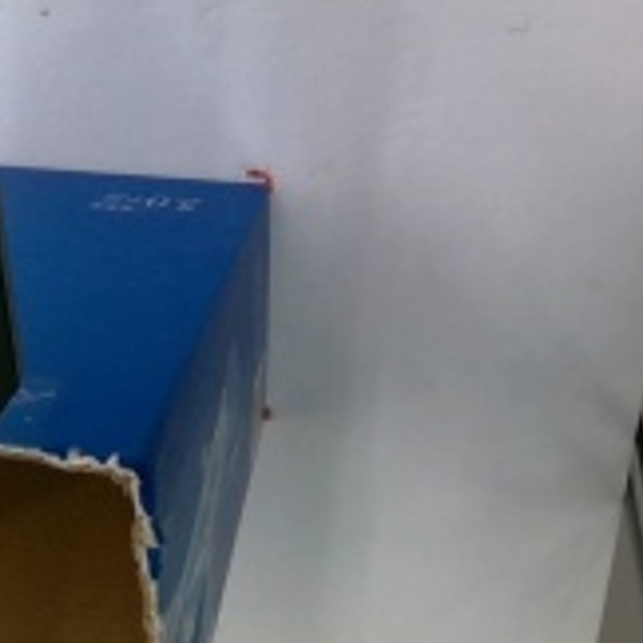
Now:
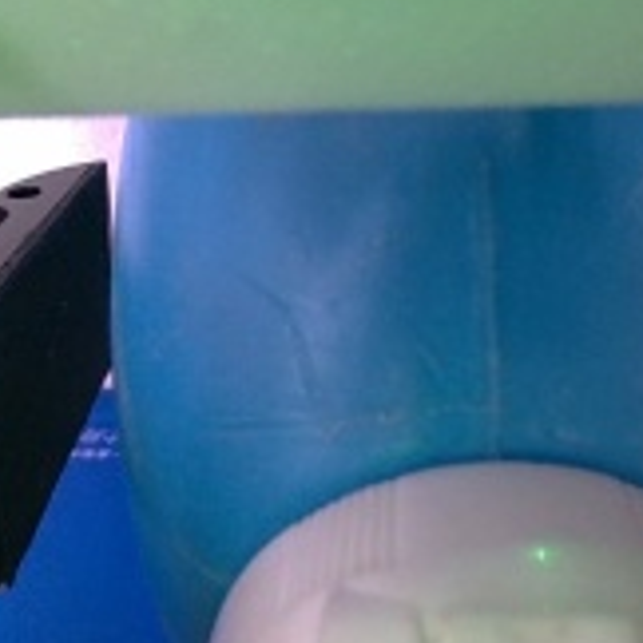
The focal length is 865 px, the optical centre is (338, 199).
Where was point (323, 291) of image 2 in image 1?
out of view
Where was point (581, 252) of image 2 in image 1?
out of view
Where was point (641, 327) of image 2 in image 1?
out of view
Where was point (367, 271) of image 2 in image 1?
out of view
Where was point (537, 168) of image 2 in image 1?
out of view
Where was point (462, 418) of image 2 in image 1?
out of view
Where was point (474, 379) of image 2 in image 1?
out of view
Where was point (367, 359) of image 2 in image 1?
out of view
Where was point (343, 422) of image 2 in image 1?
out of view
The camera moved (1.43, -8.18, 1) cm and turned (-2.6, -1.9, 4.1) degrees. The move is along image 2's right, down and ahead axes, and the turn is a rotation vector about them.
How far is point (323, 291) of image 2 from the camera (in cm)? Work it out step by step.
In image 1: out of view, so can't triangulate
Depth by eye ~ 6.2 cm
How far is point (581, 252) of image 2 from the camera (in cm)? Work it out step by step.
In image 1: out of view, so can't triangulate
Depth by eye ~ 6.1 cm
